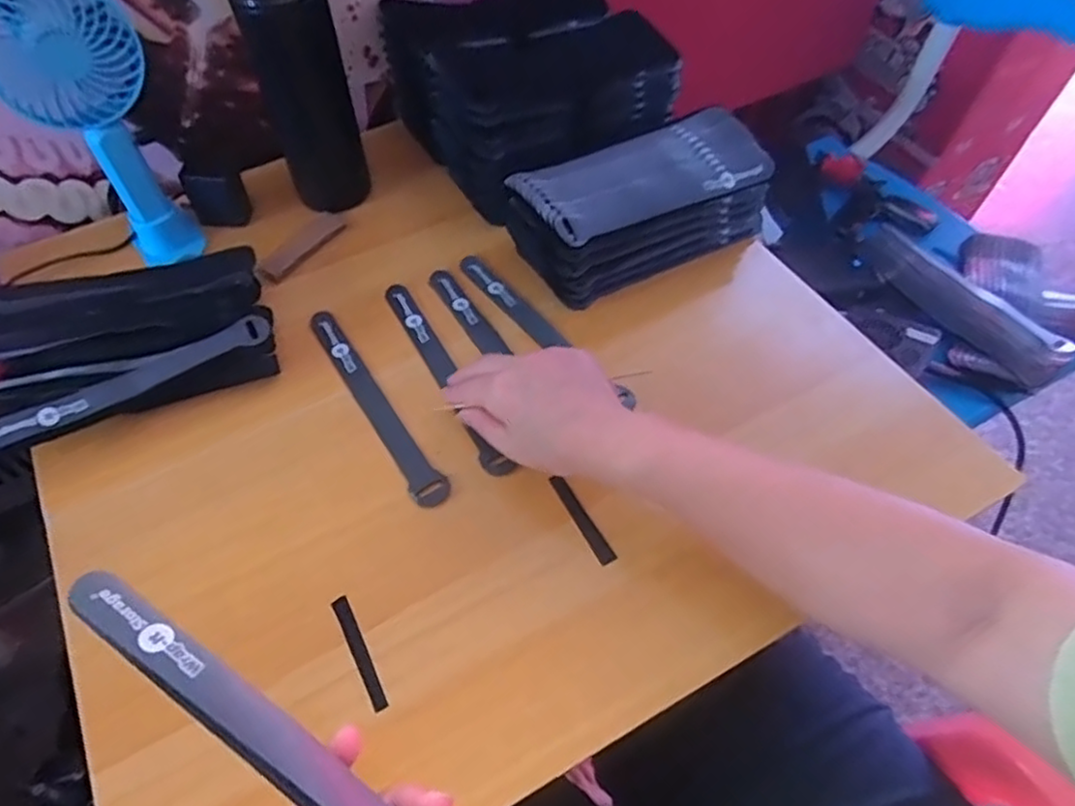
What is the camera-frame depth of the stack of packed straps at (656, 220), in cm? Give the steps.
Edges: (521, 256), (764, 151)
Physical size across the line of sight: about 21.3 cm
Size in the image = sqrt((764 - 521)^2 + (256 - 151)^2) = 265 px
Focal length: about 670 px
Distance = focal length * physical size / size in the image = 670 * 21.3 / 265 = 53.9 cm
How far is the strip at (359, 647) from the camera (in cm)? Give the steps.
Edges: (337, 598), (383, 709)
Physical size across the line of sight: about 7.1 cm
Size in the image = sqrt((383 - 337)^2 + (709 - 598)^2) = 120 px
Distance = focal length * physical size / size in the image = 670 * 7.1 / 120 = 39.6 cm
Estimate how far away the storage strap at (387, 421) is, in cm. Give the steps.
Edges: (312, 317), (441, 502)
Physical size across the line of sight: about 16.6 cm
Size in the image = sqrt((441 - 312)^2 + (502 - 317)^2) = 226 px
Distance = focal length * physical size / size in the image = 670 * 16.6 / 226 = 49.2 cm
